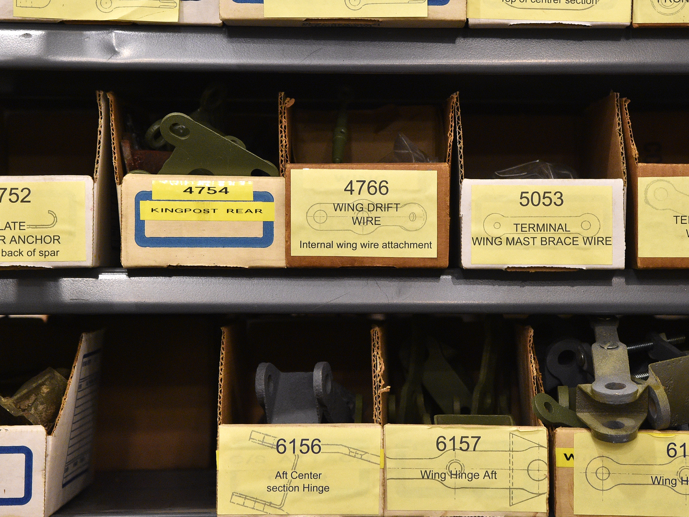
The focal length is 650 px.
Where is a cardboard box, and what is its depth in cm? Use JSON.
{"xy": [300, 446], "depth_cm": 41.6}
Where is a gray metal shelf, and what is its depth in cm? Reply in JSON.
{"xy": [358, 294], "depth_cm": 42.9}
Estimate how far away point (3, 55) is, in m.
0.421
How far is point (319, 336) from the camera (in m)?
0.579
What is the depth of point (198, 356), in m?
0.577
